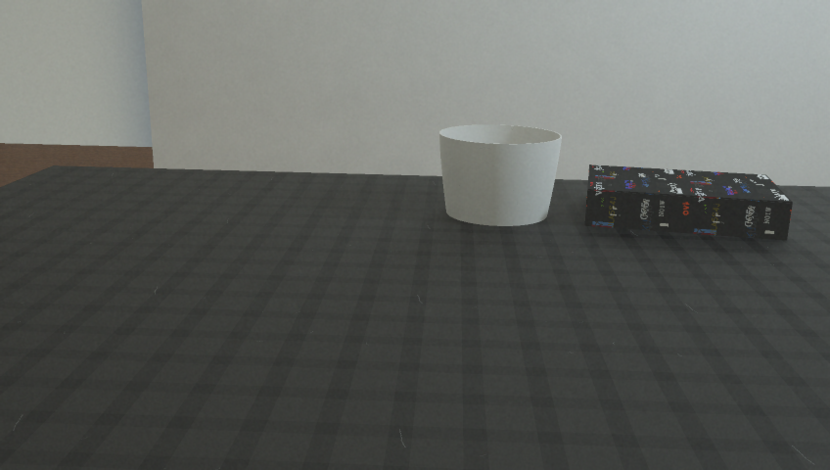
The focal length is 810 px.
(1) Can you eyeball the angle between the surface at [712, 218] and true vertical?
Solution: around 0 deg
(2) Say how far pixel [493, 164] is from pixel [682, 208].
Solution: around 17.2 centimetres
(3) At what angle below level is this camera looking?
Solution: around 16 deg
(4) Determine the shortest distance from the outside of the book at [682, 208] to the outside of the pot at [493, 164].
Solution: around 3.1 centimetres
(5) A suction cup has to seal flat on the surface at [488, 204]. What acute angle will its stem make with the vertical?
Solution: around 82 deg
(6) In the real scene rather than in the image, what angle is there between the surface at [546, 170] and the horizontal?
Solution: around 83 deg
